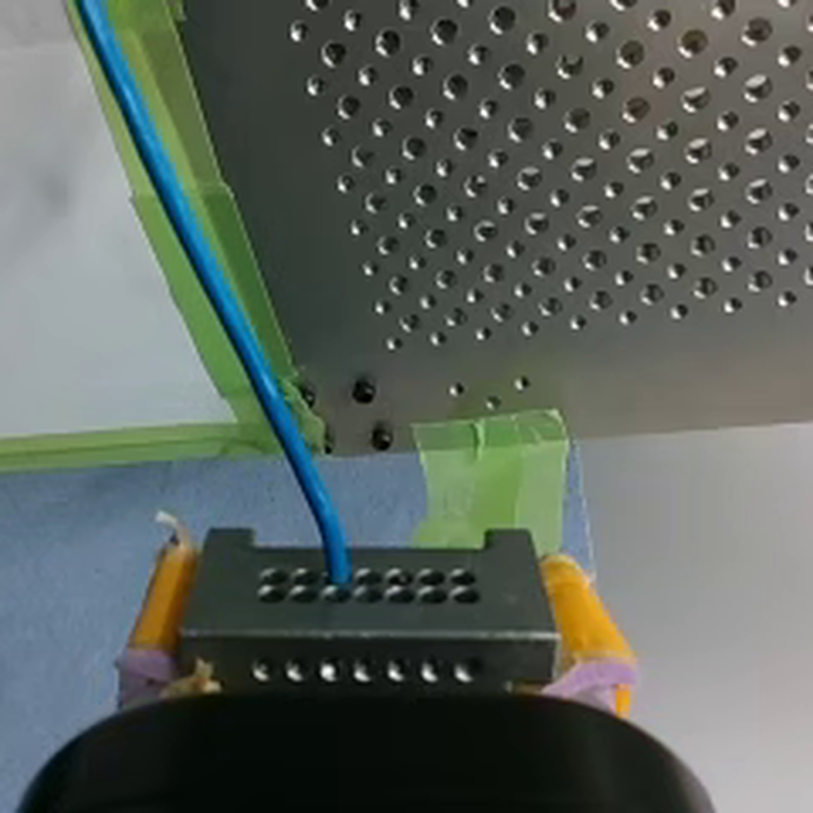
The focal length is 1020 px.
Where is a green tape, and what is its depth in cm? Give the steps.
Pixel: (492, 459)
Edges: (430, 486), (565, 481)
Size in pixels = √((565 − 430)² + (486 − 481)²) = 135 px
Real size ≈ 6.8 cm
Depth = focal length × real size ÷ size in pixels = 1020 × 6.8 ÷ 135 = 51.4 cm
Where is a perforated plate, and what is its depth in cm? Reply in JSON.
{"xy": [655, 215], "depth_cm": 38.8}
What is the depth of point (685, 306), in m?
0.415
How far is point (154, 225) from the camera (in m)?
0.428
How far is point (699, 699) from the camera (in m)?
0.722
